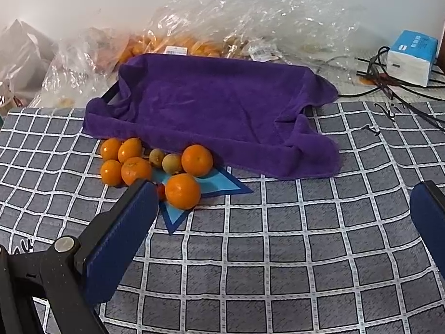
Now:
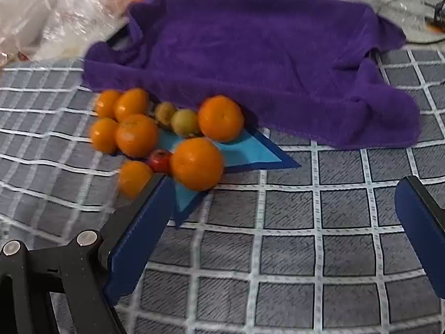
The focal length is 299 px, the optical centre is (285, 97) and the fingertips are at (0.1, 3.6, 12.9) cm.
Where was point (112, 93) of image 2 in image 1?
[114, 141]
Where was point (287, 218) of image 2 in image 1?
[244, 226]
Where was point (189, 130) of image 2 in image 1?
[175, 169]
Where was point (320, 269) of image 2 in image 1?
[267, 257]
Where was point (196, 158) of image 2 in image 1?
[182, 187]
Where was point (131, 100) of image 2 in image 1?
[129, 147]
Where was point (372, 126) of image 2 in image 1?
[303, 163]
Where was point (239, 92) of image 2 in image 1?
[208, 141]
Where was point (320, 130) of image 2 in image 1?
[265, 167]
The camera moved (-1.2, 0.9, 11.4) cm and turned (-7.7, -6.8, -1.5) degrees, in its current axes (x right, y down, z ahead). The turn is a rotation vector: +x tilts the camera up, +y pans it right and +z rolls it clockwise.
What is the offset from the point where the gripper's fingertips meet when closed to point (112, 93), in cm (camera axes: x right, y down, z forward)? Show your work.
Match in image 1: (114, 141)
Lens distortion: too large to triangulate
Estimated depth ≈ 27.6 cm
Right of the camera ≈ -18.2 cm
Down from the camera ≈ -0.4 cm
From the fingertips = (right, down, depth) − fingertips = (-18.2, -0.4, 27.6) − (0.1, 3.6, 12.9) = (-18.3, -4.0, 14.7) cm
Between the fingers? no
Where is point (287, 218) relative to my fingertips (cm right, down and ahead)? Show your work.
Match in image 1: (244, 226)
Lens distortion: too large to triangulate
Estimated depth ≈ 20.5 cm
Right of the camera ≈ 0.1 cm
Down from the camera ≈ 8.8 cm
From the fingertips = (right, down, depth) − fingertips = (0.1, 8.8, 20.5) − (0.1, 3.6, 12.9) = (0.0, 5.2, 7.6) cm
Between the fingers? no
